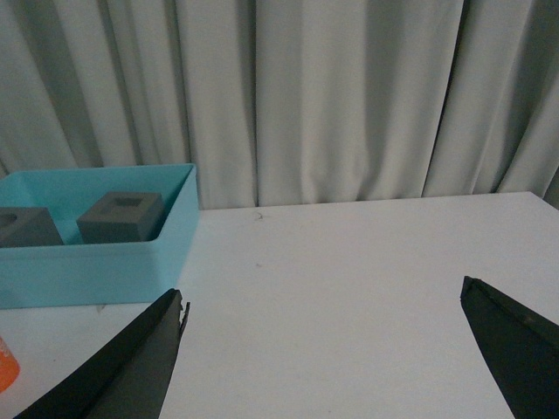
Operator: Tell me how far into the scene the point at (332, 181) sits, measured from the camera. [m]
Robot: The point at (332, 181) has a depth from the camera of 0.662 metres.
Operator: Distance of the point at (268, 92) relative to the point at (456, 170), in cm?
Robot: Taking depth into account, the point at (456, 170) and the point at (268, 92) are 38.1 centimetres apart.
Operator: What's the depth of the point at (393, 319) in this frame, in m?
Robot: Seen from the camera, the point at (393, 319) lies at a depth of 0.429 metres.
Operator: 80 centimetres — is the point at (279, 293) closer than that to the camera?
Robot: Yes.
